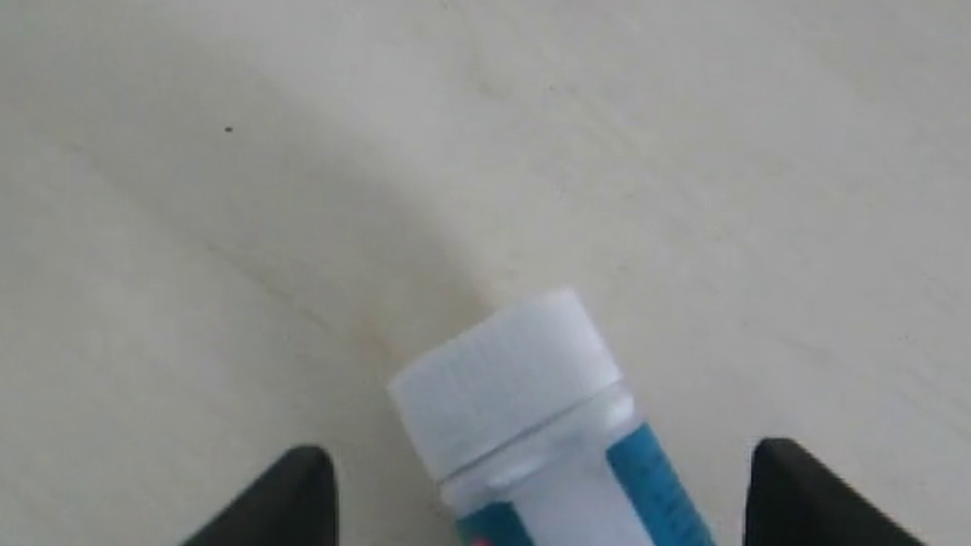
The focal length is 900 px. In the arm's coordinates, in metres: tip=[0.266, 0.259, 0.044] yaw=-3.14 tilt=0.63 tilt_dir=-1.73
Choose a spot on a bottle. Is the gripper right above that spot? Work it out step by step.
Bottle: pixel (581, 541)
Spot straight below the gripper: (540, 505)
Error right in the picture: about 0.006 m
Error up in the picture: about -0.004 m
Picture right, in the arm's axes = (cos(yaw), sin(yaw)) = (cos(-3.14), sin(-3.14)) = (-1.000, -0.002)
Picture up, in the arm's axes = (-sin(yaw), cos(yaw)) = (0.002, -1.000)
Move = error right * picture right + error up * picture up = 0.006 * (-1.000, -0.002) + (-0.004) * (0.002, -1.000) = (-0.006, 0.004) m
Goal = tip + move = (0.266, 0.259) + (-0.006, 0.004) = (0.260, 0.263) m
Length of the move = sqrt((-0.006)^2 + 0.004^2) = 0.007 m
Lined up (within 0.02 m)? 0.007 < 0.02, so yes
